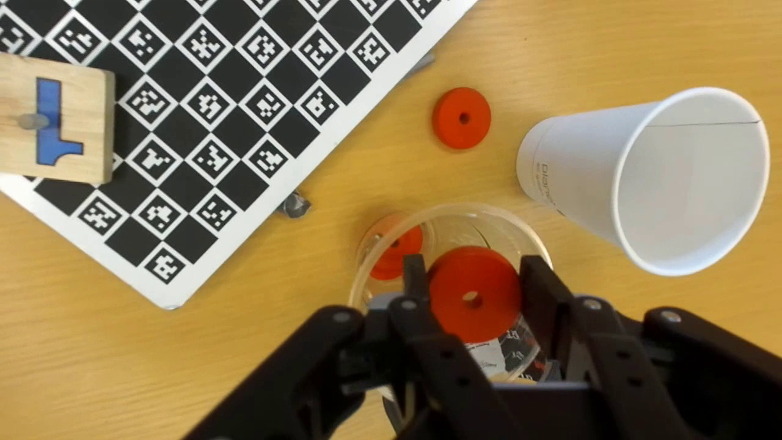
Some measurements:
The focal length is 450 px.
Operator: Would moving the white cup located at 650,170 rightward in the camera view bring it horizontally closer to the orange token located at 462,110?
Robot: No
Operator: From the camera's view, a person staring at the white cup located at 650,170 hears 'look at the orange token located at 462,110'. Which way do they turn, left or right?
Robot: Left
